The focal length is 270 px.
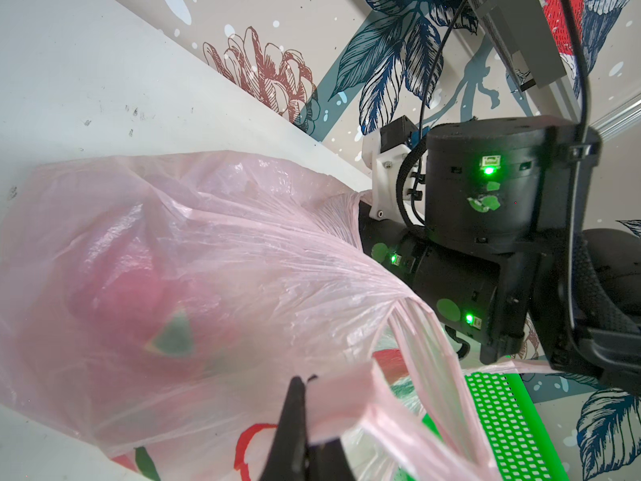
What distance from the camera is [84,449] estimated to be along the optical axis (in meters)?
0.166

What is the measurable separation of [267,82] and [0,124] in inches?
16.76

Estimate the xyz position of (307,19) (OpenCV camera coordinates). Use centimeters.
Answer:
(-2.6, -37.3, 48.0)

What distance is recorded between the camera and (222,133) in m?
0.417

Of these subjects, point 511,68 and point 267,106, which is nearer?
point 511,68

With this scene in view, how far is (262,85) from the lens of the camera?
545 mm

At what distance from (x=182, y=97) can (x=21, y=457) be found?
1.338 ft

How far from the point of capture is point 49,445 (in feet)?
0.515

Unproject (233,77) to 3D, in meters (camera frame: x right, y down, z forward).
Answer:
(-0.176, -0.305, 0.524)

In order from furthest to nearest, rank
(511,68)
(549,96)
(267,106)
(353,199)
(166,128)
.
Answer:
(549,96) > (267,106) > (511,68) > (166,128) > (353,199)

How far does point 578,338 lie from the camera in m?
0.141

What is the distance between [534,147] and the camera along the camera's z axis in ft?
0.428

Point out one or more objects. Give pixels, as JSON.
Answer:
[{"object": "fruit", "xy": [137, 300]}, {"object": "handle", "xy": [340, 396]}]

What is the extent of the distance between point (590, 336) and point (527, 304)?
30 mm

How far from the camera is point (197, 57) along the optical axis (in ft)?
1.594

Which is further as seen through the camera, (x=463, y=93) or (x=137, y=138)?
(x=463, y=93)

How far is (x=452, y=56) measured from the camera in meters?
0.575

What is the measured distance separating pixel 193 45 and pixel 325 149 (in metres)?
0.326
